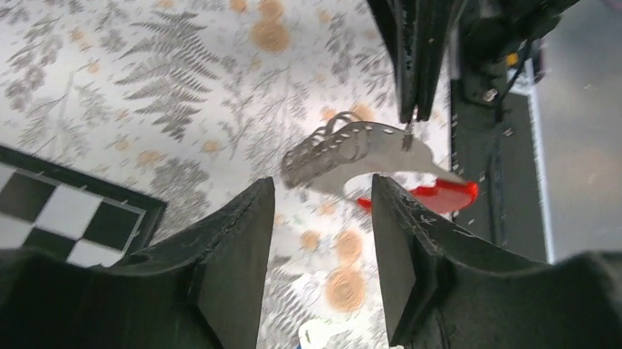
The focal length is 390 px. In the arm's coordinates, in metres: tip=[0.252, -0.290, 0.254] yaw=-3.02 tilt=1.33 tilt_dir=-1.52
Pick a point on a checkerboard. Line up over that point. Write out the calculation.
Checkerboard: at (10, 208)
Where the gripper would land: (257, 264)
Error right in the image ≈ -0.199 m
Error up in the image ≈ 0.031 m
Image right, in the arm's axes = (cos(yaw), sin(yaw)) = (cos(-3.02), sin(-3.02)) = (-0.993, -0.121)
Image up, in the arm's axes = (-sin(yaw), cos(yaw)) = (0.121, -0.993)
Move = error right × image right + error up × image up = -0.199 × (-0.993, -0.121) + 0.031 × (0.121, -0.993) = (0.201, -0.007) m
Target = tip + move = (0.252, -0.290) + (0.201, -0.007) = (0.453, -0.297) m
Length of the move = √(0.201² + (-0.007)²) = 0.201 m
Lined up before the move (within 0.02 m)? 0.201 ≥ 0.02, so no
